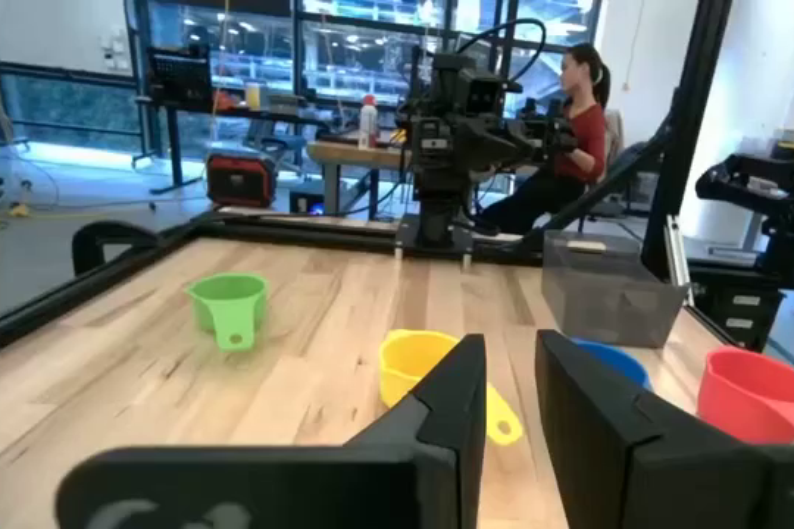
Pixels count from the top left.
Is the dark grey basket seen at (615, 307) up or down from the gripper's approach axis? down
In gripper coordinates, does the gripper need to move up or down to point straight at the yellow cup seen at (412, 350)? down
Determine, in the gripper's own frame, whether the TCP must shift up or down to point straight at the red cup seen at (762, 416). down
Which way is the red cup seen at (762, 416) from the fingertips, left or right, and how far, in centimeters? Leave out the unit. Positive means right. 21.7
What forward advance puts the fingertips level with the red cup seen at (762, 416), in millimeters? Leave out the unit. 205
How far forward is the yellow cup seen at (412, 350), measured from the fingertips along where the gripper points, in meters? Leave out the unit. 0.267
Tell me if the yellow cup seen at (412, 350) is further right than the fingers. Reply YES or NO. NO.
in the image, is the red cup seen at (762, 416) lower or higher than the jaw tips Lower.
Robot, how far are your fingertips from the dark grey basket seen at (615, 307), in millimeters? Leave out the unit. 443
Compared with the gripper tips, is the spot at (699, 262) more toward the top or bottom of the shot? Top.
